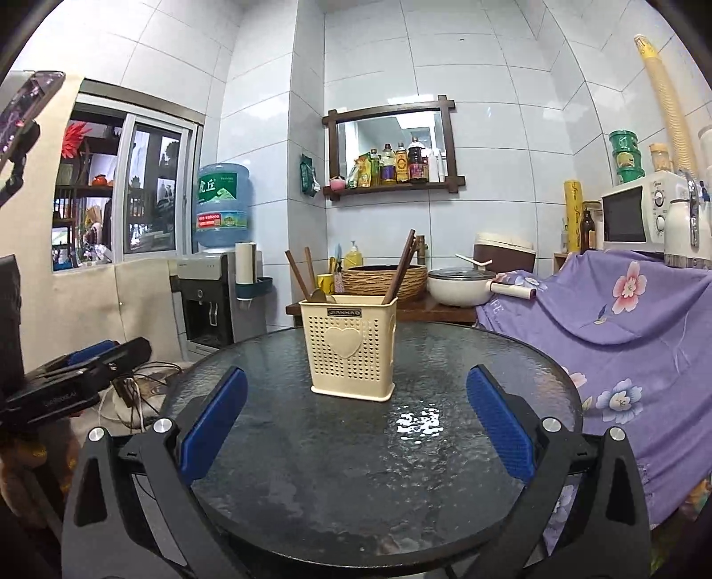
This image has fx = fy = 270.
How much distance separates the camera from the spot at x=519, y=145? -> 45.4 in
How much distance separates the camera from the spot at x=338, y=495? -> 8.5 in
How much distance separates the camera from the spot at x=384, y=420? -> 13.8 in
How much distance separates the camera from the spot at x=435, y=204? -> 53.9 in
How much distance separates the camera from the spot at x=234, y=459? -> 10.2 in
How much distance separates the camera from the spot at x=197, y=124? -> 44.6 in
